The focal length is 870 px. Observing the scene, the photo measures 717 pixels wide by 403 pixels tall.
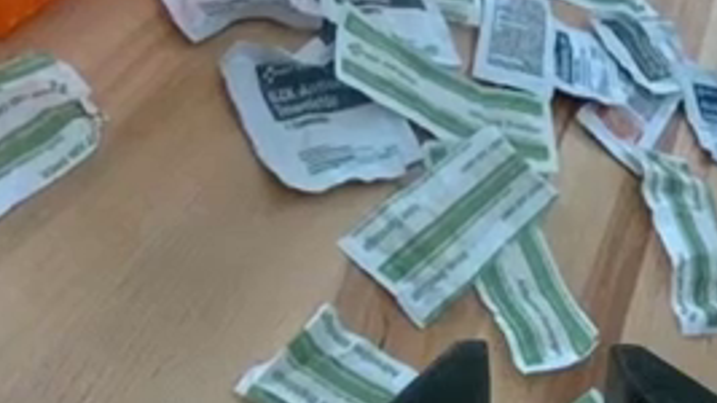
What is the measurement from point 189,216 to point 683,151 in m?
0.21

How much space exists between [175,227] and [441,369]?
0.16m

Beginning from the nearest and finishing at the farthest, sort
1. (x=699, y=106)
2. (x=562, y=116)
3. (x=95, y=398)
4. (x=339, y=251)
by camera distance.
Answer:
(x=95, y=398)
(x=339, y=251)
(x=562, y=116)
(x=699, y=106)

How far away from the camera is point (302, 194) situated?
0.860 feet

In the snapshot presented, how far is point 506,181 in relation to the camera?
295mm

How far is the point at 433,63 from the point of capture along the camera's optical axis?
317mm

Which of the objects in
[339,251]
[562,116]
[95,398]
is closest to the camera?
[95,398]

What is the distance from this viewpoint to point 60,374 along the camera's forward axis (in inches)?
8.02

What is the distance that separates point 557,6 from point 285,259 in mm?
197

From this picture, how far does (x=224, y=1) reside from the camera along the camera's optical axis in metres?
0.29

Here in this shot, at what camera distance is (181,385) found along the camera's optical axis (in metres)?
0.21

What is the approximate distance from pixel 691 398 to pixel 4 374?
161 millimetres

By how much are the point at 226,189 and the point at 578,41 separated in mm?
183

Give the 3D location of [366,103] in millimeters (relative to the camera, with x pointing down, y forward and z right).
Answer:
(-32, 291, 4)

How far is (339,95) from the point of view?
0.29m

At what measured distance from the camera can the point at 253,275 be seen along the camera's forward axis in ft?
0.78

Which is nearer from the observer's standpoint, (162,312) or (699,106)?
(162,312)

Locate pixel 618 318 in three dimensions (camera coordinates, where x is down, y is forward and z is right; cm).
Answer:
(3.9, 28.2, 8.7)

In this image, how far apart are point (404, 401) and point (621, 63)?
1.027ft

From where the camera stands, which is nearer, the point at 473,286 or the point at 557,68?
the point at 473,286

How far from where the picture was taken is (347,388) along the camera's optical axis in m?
0.23

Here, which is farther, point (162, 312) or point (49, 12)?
point (49, 12)

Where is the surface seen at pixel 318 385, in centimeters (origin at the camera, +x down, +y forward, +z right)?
(4.8, 22.5, -1.0)
